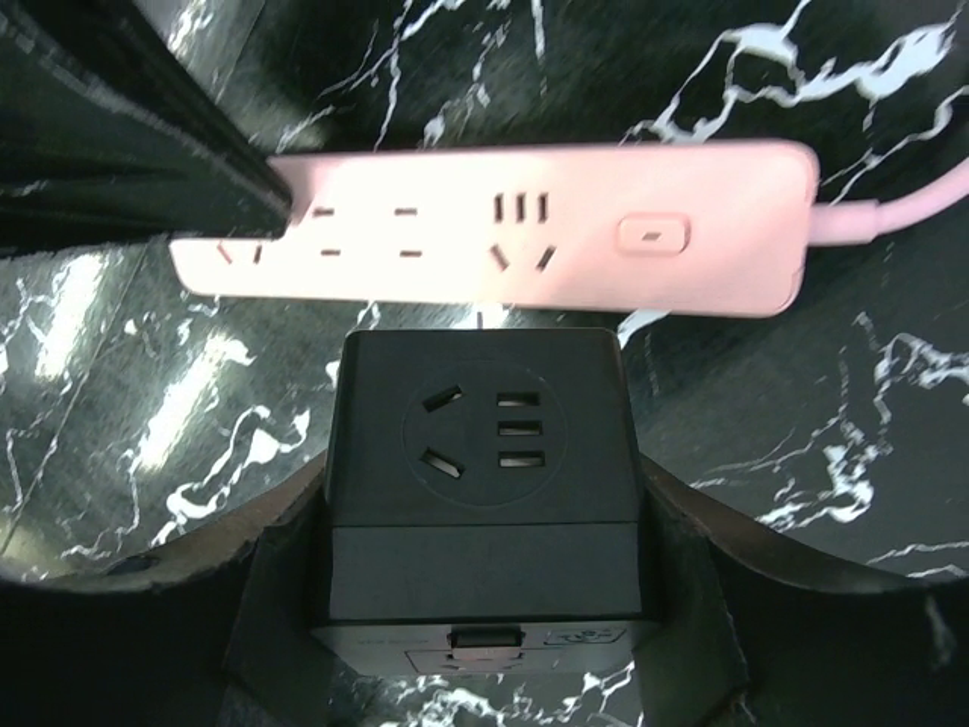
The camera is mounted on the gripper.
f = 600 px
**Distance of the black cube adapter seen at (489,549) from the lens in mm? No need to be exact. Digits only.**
99

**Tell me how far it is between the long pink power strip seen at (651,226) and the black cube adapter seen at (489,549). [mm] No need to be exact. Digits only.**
99

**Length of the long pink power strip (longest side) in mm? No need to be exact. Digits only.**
150

